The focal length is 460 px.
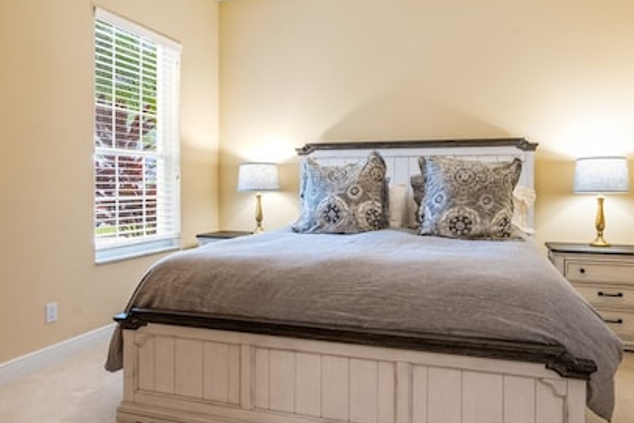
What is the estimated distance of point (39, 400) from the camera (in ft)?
8.40

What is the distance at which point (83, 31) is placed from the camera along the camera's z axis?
3136mm

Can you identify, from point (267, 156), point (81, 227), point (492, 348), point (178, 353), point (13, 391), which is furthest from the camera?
point (267, 156)

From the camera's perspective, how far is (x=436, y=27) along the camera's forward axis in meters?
3.73

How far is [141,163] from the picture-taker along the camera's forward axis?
3.78 metres

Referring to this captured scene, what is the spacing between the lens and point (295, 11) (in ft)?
13.7

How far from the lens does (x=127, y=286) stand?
365 centimetres

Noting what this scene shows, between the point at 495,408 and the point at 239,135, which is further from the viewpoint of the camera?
the point at 239,135

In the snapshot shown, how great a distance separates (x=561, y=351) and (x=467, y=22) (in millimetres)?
2928

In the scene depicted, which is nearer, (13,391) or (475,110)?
(13,391)

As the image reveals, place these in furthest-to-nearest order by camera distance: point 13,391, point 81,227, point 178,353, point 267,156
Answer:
point 267,156 → point 81,227 → point 13,391 → point 178,353

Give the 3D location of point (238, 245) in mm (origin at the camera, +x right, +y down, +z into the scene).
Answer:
(-399, 171, 2454)

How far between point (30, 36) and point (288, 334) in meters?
2.35

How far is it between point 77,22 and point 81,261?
158cm

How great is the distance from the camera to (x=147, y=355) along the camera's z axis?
2256mm

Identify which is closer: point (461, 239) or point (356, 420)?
point (356, 420)

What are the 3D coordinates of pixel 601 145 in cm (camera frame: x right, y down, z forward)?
(221, -51, 335)

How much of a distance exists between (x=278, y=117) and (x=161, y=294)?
253cm

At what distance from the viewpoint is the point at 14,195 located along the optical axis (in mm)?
2783

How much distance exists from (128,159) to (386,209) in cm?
202

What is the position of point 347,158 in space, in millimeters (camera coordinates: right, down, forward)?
(279, -474, 4006)

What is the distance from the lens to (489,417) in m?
1.71

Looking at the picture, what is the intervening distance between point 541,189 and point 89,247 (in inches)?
132
